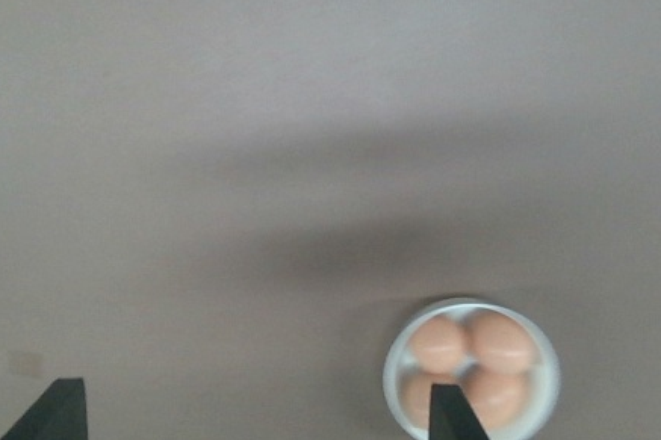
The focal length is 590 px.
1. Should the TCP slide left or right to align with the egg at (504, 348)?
right
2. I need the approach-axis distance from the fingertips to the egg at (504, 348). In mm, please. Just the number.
238
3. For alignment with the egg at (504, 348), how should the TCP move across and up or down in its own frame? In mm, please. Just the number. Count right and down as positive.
156, 85
